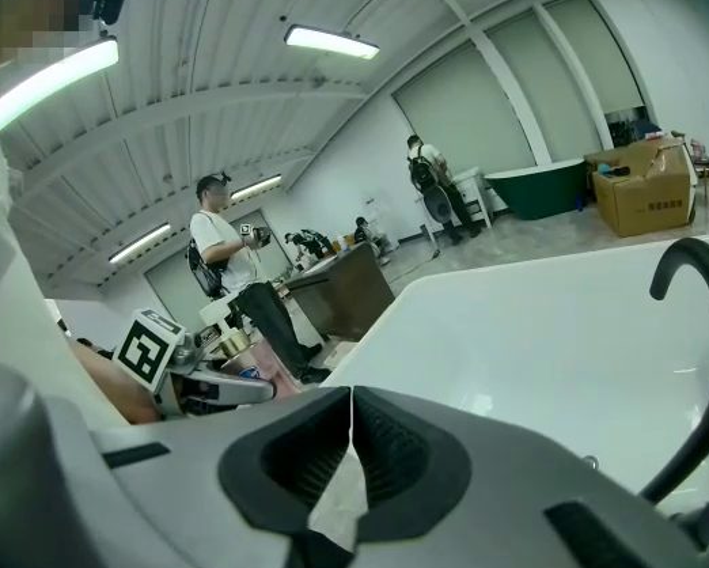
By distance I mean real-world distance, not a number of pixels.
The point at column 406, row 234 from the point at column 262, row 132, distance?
3.22 metres

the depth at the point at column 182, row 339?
0.20 metres

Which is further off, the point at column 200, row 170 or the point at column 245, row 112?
the point at column 200, row 170

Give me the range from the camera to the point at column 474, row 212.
2.62 metres

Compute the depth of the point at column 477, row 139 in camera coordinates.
2.47 metres

